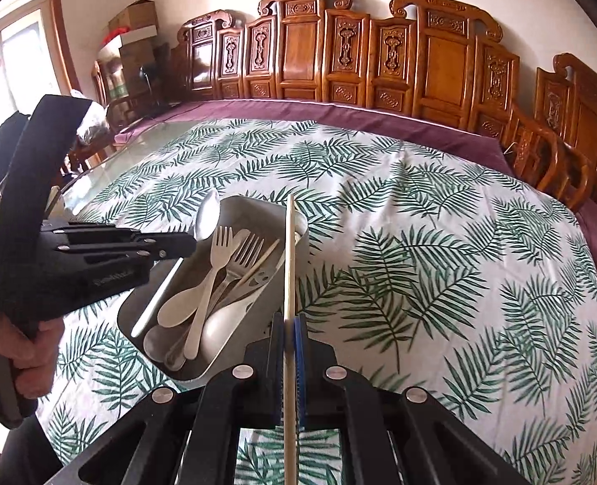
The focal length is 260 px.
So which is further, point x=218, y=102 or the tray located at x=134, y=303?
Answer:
point x=218, y=102
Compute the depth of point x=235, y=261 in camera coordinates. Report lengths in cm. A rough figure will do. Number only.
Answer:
29
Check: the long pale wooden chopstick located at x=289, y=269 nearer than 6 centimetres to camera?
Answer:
no
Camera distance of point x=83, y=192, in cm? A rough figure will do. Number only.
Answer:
52
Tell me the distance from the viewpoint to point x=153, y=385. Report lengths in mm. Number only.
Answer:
199
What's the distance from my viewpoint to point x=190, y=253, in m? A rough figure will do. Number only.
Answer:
0.20
